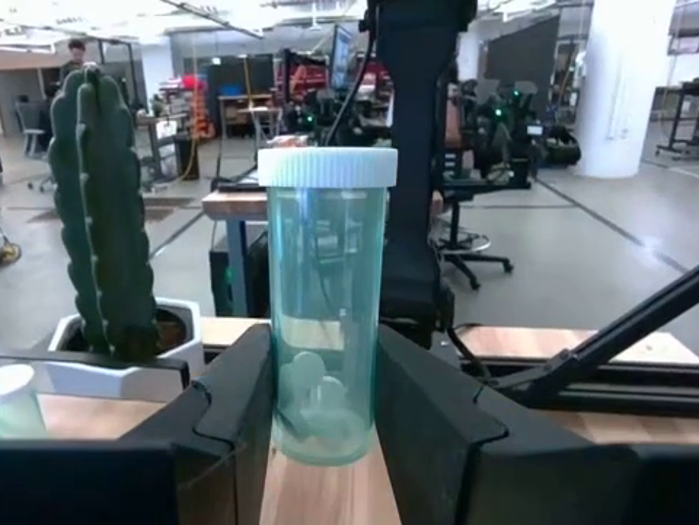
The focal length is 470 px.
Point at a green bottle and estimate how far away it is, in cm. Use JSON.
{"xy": [324, 299], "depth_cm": 9.0}
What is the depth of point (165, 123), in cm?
518.3
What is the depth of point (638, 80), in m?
4.396
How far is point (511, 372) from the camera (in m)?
0.538
